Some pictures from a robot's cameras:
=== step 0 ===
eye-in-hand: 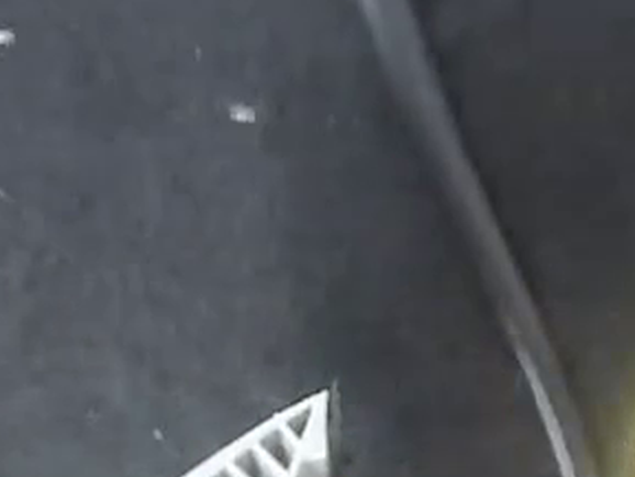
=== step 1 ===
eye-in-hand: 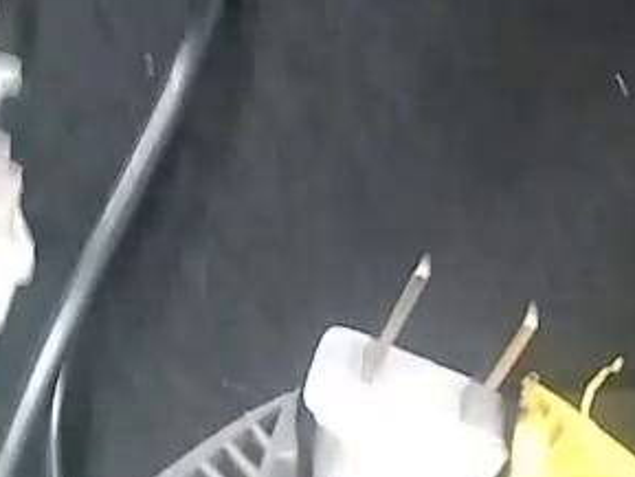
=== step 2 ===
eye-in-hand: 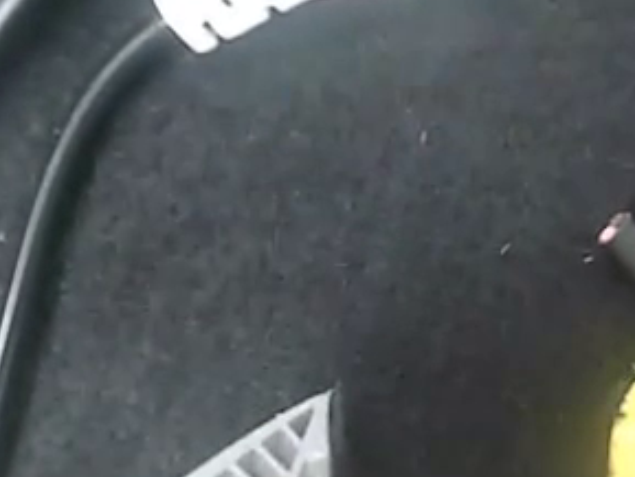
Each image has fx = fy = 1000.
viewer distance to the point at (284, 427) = 0.116 m.
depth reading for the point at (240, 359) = 0.131 m.
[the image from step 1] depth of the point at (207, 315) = 0.206 m.
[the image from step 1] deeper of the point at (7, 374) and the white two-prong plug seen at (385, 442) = The point at (7, 374).
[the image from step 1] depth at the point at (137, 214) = 0.203 m.
